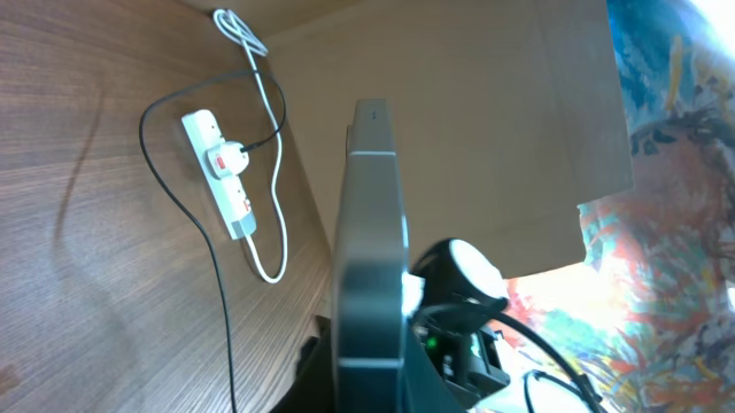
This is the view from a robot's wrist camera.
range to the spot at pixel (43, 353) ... 30 centimetres
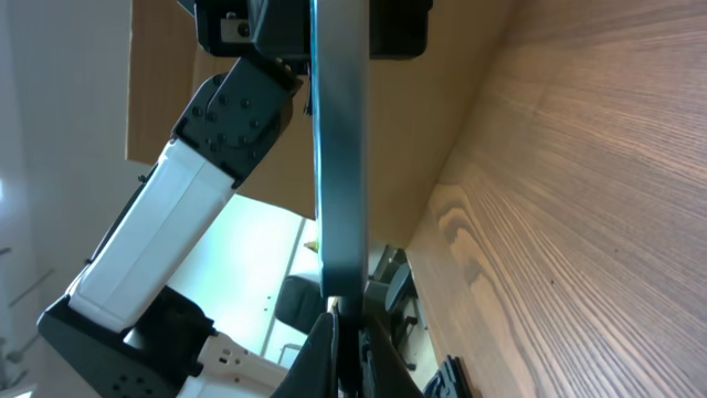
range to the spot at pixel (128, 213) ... 26 centimetres
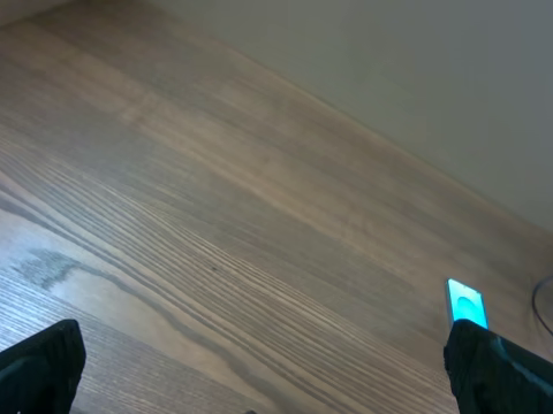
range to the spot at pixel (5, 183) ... 42 centimetres
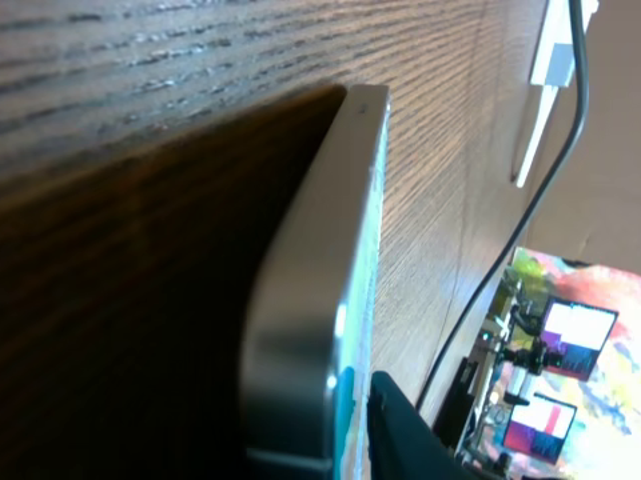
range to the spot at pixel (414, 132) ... 12 centimetres
